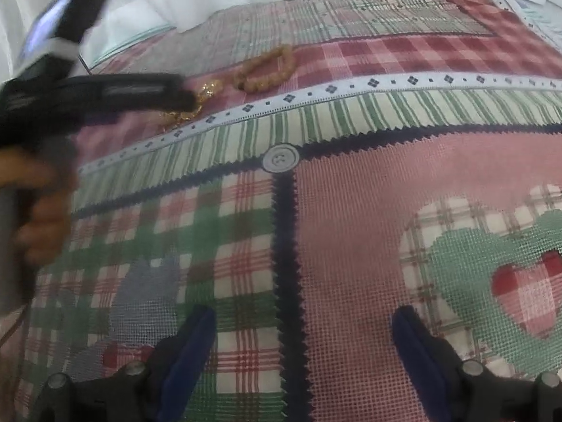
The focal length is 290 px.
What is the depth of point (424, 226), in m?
0.139
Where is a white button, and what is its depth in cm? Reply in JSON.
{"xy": [282, 157], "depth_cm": 18.1}
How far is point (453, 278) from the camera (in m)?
0.123
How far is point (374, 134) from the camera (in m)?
0.175
